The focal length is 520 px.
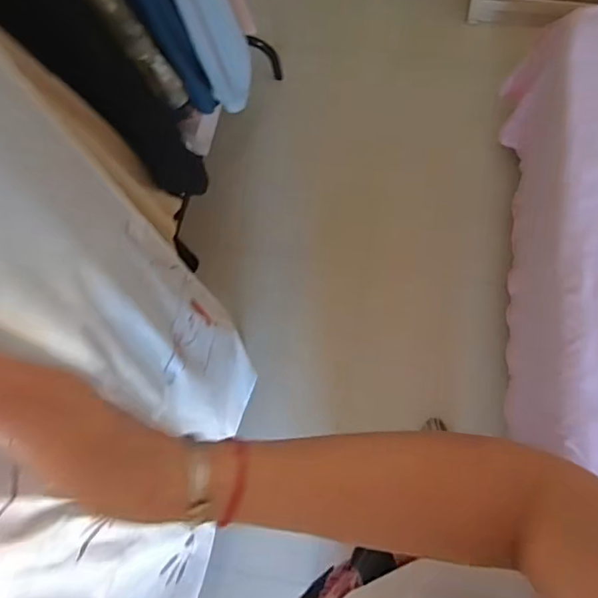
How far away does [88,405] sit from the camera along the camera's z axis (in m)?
0.245

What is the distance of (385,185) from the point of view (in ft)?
6.444

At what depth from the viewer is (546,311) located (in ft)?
3.393

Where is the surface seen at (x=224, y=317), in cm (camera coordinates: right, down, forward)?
(-14.7, 3.2, 111.5)

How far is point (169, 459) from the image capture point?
267 mm

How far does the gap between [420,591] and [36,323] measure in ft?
1.310

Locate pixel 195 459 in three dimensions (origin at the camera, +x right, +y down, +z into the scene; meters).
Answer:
(-0.049, 0.077, 0.275)

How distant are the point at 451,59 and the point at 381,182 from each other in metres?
0.528

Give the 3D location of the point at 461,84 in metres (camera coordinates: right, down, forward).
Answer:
(0.619, -0.810, 1.849)

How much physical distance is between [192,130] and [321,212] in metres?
0.621

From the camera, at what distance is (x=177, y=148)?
992 millimetres

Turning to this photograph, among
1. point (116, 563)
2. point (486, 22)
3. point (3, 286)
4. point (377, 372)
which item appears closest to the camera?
point (3, 286)

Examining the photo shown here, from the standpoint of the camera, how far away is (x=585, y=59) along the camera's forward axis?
3.488 feet

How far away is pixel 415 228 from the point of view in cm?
186.5

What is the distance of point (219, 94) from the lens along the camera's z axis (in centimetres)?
106.4

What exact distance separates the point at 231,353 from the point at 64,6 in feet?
2.387

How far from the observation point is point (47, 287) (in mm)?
524

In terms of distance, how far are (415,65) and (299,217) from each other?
74.2 cm

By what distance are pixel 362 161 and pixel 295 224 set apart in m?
0.398

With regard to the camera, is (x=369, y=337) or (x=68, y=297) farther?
(x=369, y=337)

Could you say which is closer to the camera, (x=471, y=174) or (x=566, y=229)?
(x=566, y=229)

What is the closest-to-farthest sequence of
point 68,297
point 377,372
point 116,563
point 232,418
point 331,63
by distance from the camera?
point 68,297 < point 116,563 < point 232,418 < point 377,372 < point 331,63

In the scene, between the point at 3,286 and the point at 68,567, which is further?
the point at 68,567
